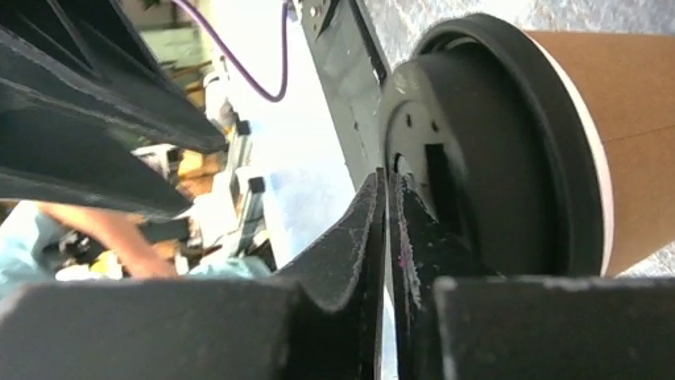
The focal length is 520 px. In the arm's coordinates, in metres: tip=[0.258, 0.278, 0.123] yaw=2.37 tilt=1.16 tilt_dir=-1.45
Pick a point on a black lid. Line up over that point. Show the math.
Black lid: at (480, 119)
Where the gripper would land: (640, 130)
Offset right in the image ≈ 0.039 m (as if seen from straight overhead; perspective puts the point's pixel left of the landing spot)
Offset up in the image ≈ 0.029 m
Image right, in the arm's axes = (cos(yaw), sin(yaw)) = (cos(2.37), sin(2.37)) = (-0.717, 0.697)
Image up, in the arm's axes = (-sin(yaw), cos(yaw)) = (-0.697, -0.717)
Move = offset right × image right + offset up × image up = 0.039 × (-0.717, 0.697) + 0.029 × (-0.697, -0.717) = (-0.048, 0.006) m
Goal = tip + move = (0.258, 0.278) + (-0.048, 0.006) = (0.210, 0.284) m
Length of the move = √((-0.048)² + 0.006²) = 0.048 m
Lined up to begin with (within 0.02 m)? 0.048 ≥ 0.02, so no
